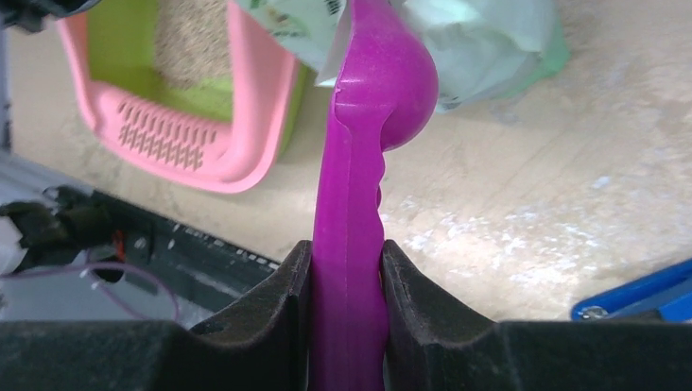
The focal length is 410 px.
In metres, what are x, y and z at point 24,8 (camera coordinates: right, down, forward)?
(-0.156, -0.091, 0.202)

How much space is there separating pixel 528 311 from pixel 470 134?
19.9 cm

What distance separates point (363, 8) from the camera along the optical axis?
181 mm

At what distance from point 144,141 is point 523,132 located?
1.342 ft

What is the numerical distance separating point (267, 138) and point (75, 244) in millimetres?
349

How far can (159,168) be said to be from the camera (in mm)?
474

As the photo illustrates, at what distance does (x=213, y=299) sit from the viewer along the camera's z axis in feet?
1.92

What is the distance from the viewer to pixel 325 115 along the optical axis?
0.48 meters

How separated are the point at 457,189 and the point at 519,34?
0.20 m

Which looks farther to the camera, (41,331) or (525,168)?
(525,168)

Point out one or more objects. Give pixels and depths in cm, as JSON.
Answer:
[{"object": "magenta plastic scoop", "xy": [373, 95], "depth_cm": 16.3}]

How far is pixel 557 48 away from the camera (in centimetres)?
35.1

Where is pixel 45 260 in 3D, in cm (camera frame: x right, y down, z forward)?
(-38.4, 8.3, 52.5)

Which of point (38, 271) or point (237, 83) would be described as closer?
point (237, 83)

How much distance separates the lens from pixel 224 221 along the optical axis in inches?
22.15

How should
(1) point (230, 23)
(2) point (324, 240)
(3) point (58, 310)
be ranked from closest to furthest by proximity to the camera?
1. (2) point (324, 240)
2. (1) point (230, 23)
3. (3) point (58, 310)

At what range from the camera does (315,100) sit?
0.48 meters

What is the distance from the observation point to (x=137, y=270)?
0.63 m
